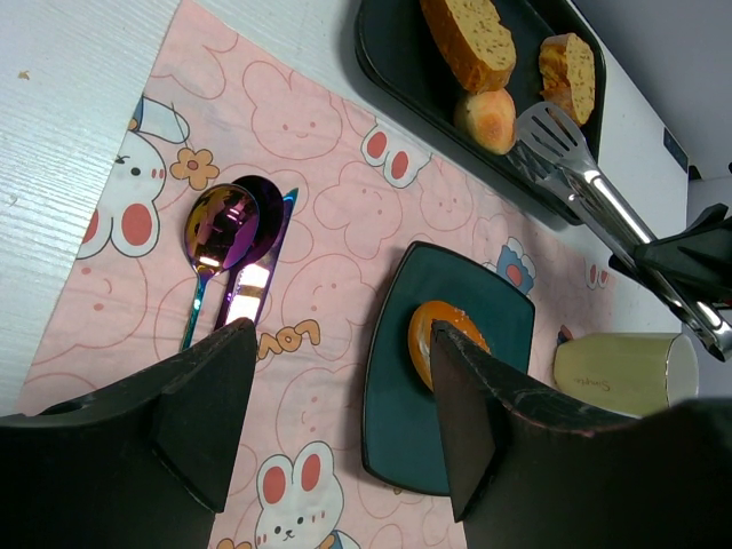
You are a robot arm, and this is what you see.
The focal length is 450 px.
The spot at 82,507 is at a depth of 60 millimetres.
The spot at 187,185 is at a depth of 260 millimetres.
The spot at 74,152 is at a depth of 228 millimetres.
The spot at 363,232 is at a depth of 333 millimetres.
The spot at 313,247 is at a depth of 308 millimetres.
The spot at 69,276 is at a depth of 224 millimetres.
